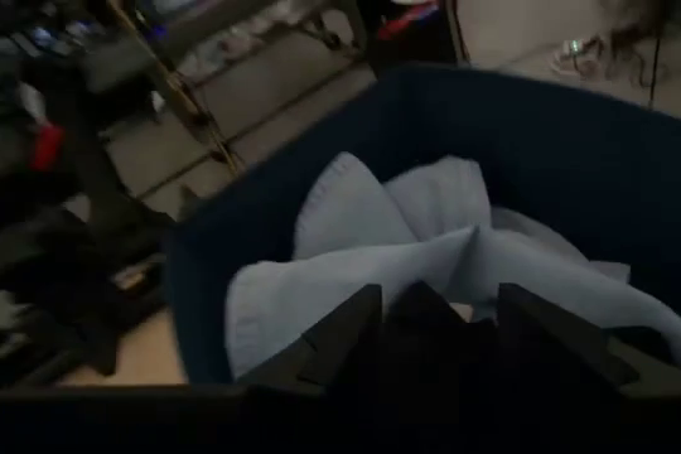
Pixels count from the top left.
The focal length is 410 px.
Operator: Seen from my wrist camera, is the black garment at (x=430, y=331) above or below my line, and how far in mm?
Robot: Down by 73 mm.
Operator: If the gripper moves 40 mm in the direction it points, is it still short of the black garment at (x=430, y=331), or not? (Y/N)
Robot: Y.
